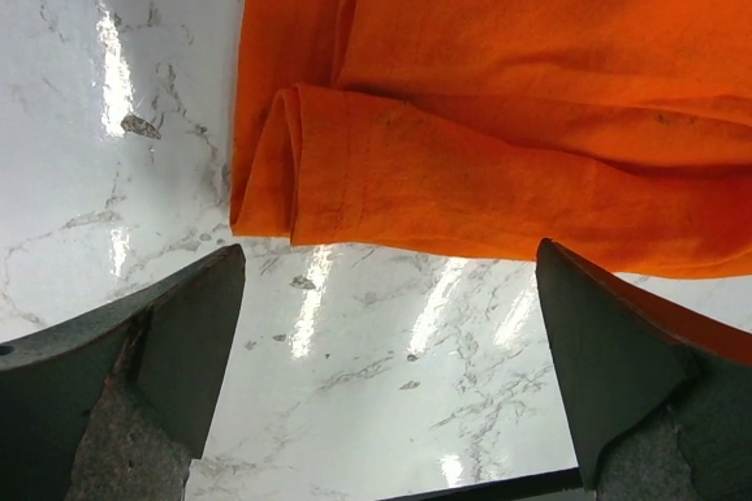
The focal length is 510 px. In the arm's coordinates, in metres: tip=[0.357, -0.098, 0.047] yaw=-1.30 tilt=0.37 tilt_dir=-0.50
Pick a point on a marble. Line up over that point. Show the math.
Marble: at (390, 374)
Spot straight below the gripper: (376, 224)
Offset right in the picture: about 0.011 m
Offset up in the picture: about -0.124 m
Picture right, in the arm's axes = (cos(yaw), sin(yaw)) = (cos(-1.30), sin(-1.30)) = (0.267, -0.964)
Picture up, in the arm's axes = (-sin(yaw), cos(yaw)) = (0.964, 0.267)
Move = offset right * picture right + offset up * picture up = 0.011 * (0.267, -0.964) + (-0.124) * (0.964, 0.267) = (-0.117, -0.044) m
New position = tip + move = (0.357, -0.098) + (-0.117, -0.044) = (0.240, -0.142) m
Distance to move = sqrt((-0.117)^2 + (-0.044)^2) = 0.125 m
Lined up before the move (within 0.02 m)? 0.125 >= 0.02, so no
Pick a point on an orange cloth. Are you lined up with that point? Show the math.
Orange cloth: at (492, 64)
Spot straight below the gripper: (376, 224)
Offset right in the picture: about 0.040 m
Offset up in the picture: about 0.044 m
Picture right, in the arm's axes = (cos(yaw), sin(yaw)) = (cos(-1.30), sin(-1.30)) = (0.267, -0.964)
Picture up, in the arm's axes = (-sin(yaw), cos(yaw)) = (0.964, 0.267)
Move = offset right * picture right + offset up * picture up = 0.040 * (0.267, -0.964) + 0.044 * (0.964, 0.267) = (0.053, -0.027) m
New position = tip + move = (0.357, -0.098) + (0.053, -0.027) = (0.410, -0.125) m
Distance to move = sqrt(0.053^2 + (-0.027)^2) = 0.059 m
Lined up (within 0.02 m)? 0.059 >= 0.02, so no
